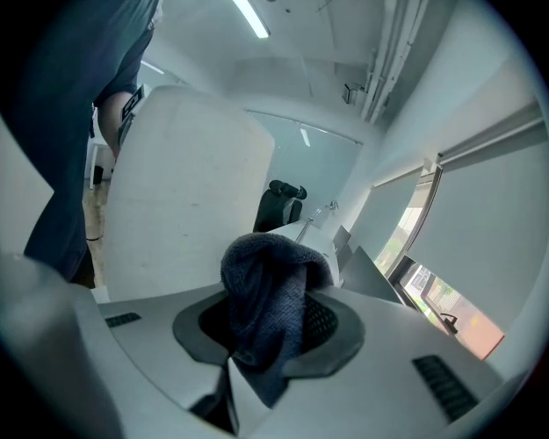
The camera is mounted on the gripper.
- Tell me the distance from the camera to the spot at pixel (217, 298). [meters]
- around 0.07 meters
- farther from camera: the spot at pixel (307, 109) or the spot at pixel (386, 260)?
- the spot at pixel (307, 109)
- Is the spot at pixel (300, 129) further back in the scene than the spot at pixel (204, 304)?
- yes
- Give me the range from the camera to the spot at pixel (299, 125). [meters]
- around 2.22 meters
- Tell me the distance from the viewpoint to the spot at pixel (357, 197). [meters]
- around 2.03 meters
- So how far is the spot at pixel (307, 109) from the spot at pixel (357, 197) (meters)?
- around 1.94 meters
